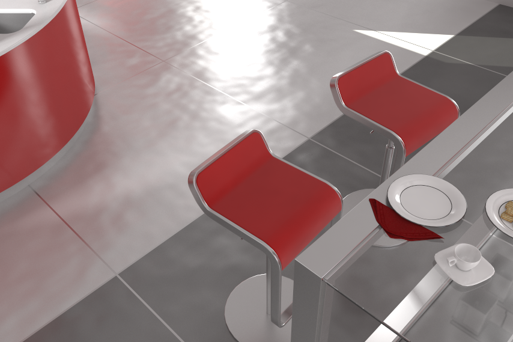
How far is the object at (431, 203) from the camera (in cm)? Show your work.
Edges: (388, 188), (465, 212)
Actual size ≈ 23.4 cm
Size in pixels = √((465 − 388)² + (212 − 188)²) = 81 px
Focal length ≈ 530 px
Depth = focal length × actual size ÷ size in pixels = 530 × 23.4 ÷ 81 = 153.1 cm
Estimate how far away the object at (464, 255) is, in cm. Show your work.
Edges: (446, 257), (481, 257)
Actual size ≈ 8.7 cm
Size in pixels = 481 − 446 = 35 px
Depth = focal length × actual size ÷ size in pixels = 530 × 8.7 ÷ 35 = 131.7 cm
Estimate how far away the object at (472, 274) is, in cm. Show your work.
Edges: (451, 246), (482, 282)
Actual size ≈ 12.2 cm
Size in pixels = √((482 − 451)² + (282 − 246)²) = 48 px
Depth = focal length × actual size ÷ size in pixels = 530 × 12.2 ÷ 48 = 134.7 cm
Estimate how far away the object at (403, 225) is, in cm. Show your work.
Edges: (369, 198), (440, 238)
Actual size ≈ 22.6 cm
Size in pixels = √((440 − 369)² + (238 − 198)²) = 81 px
Depth = focal length × actual size ÷ size in pixels = 530 × 22.6 ÷ 81 = 147.9 cm
